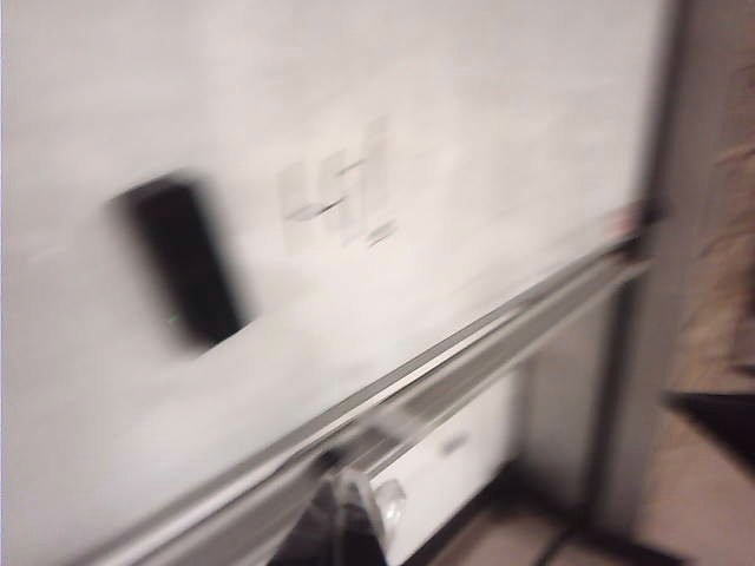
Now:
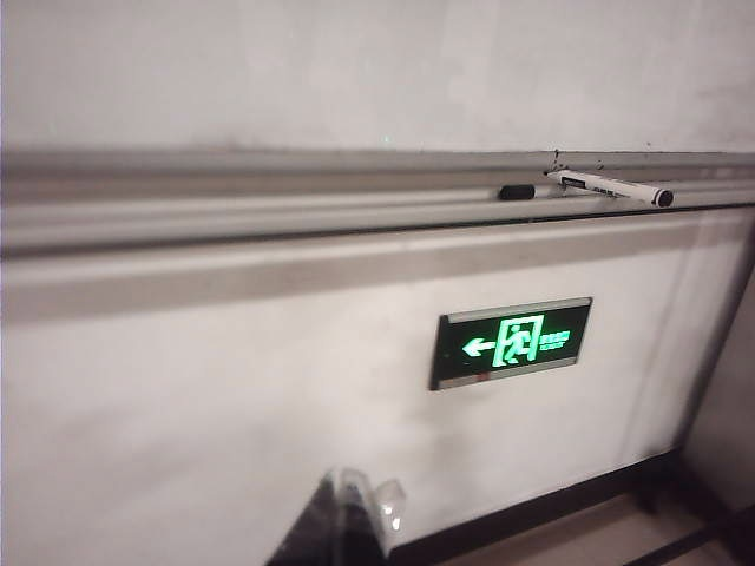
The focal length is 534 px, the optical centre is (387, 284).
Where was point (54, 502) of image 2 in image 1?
out of view
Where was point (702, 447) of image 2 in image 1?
[537, 450]
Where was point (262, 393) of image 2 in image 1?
out of view
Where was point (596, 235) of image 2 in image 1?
hidden
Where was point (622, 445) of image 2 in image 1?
[476, 474]
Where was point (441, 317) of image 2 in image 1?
hidden
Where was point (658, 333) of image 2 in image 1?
hidden
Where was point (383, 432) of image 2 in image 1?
out of view
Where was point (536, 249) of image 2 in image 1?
hidden
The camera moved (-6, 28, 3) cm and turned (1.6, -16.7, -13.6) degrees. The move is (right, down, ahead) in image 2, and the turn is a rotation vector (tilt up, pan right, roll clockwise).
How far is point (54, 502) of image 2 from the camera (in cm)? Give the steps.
Same point in image 1: out of view, so can't triangulate
Estimated depth ≈ 75.0 cm
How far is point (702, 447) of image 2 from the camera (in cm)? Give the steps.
Same point in image 1: (537, 450)
Lens distortion: small
Corrected for the turn = (537, 450) rotated by (-1.6, 16.7, 13.6) degrees = (672, 544)
Disparity in y = 544 − 447 = 97 px
Pixels from centre = 544 − 284 = 260 px
Depth = (focal length × move down − pixels from centre × move ahead) ÷ disparity = (534 × 28 − 260 × 3) ÷ 97 = (14952 − 780) ÷ 97 = 14172 ÷ 97 = 146.1 cm
